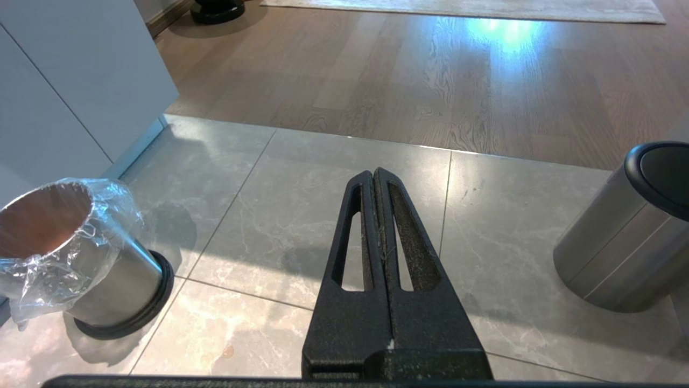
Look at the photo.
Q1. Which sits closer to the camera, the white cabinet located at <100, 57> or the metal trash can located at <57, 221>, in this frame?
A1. The metal trash can

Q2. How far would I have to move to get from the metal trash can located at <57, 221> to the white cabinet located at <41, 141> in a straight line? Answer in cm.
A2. 22.0 cm

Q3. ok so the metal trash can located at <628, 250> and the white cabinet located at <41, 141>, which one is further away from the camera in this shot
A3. The white cabinet

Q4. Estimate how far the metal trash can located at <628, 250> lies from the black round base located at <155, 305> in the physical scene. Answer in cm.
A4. 97.5 cm

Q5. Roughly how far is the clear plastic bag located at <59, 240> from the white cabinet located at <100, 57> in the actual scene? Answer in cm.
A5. 47.6 cm

